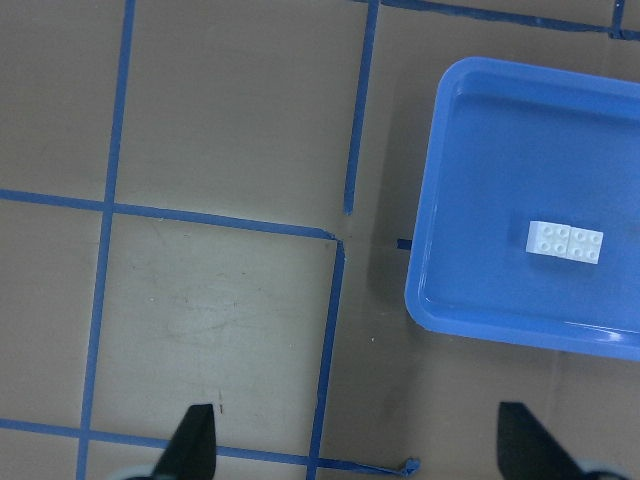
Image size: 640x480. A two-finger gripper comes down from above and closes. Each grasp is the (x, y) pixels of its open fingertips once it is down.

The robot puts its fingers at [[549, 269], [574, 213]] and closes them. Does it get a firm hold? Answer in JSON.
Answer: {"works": true}

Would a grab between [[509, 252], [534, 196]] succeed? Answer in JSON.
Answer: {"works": false, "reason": "slips"}

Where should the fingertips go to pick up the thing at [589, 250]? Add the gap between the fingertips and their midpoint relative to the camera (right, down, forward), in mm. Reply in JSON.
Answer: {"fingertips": [[554, 266], [565, 215]], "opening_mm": 53, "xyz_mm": [241, -1, 471]}

